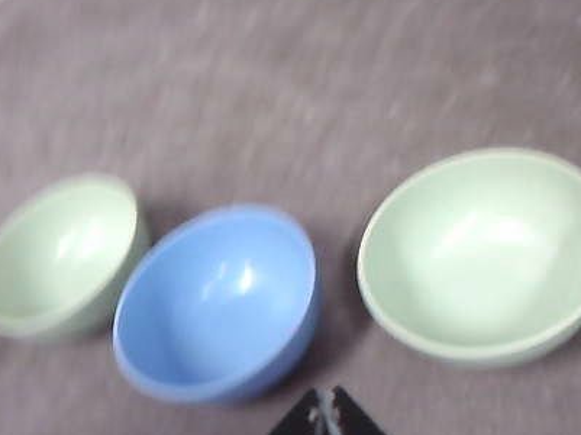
blue bowl visible? True or false? -> true
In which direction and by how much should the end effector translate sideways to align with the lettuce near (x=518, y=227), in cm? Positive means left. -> no lettuce visible
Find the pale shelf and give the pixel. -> can't see any pale shelf
